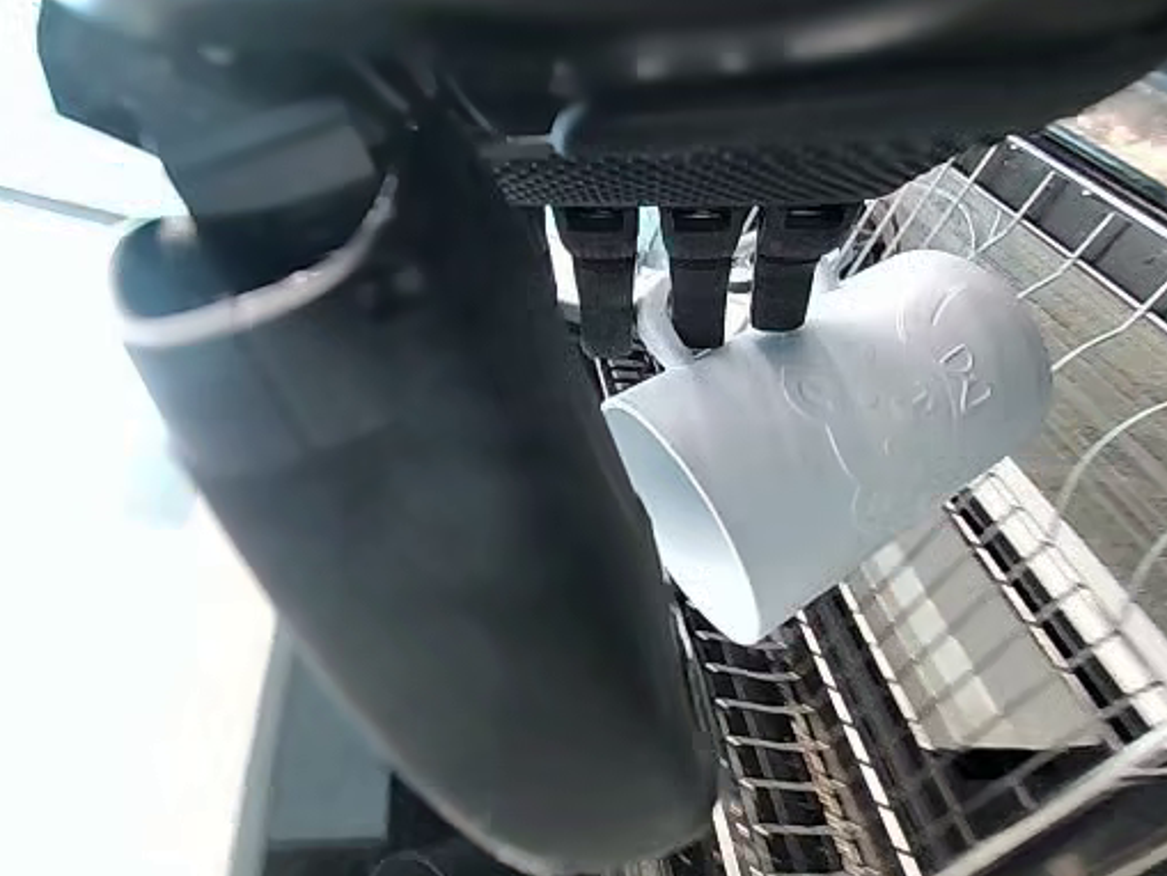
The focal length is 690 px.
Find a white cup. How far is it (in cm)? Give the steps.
Position in the image: (782, 452)
Opposite edges: (794, 332), (896, 535)
Size in the image = √((896 - 794)² + (535 - 332)²) = 227 px
Physical size ≈ 4.9 cm
Distance = focal length × physical size / size in the image = 690 × 4.9 / 227 = 14.9 cm
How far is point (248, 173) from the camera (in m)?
0.046
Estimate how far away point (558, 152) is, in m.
0.062
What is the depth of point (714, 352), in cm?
15.5
